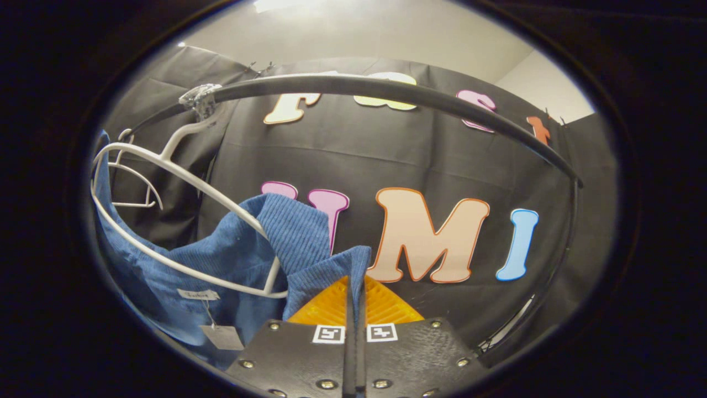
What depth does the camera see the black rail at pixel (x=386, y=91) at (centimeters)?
8.7 cm
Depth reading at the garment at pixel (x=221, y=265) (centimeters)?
12.8 cm
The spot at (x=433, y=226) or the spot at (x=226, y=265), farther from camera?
the spot at (x=433, y=226)
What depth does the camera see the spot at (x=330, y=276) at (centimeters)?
13.6 cm
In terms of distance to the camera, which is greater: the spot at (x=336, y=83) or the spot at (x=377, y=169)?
the spot at (x=377, y=169)
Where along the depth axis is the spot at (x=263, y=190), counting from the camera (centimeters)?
54.3 cm
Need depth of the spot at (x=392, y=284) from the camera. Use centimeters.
44.6 cm
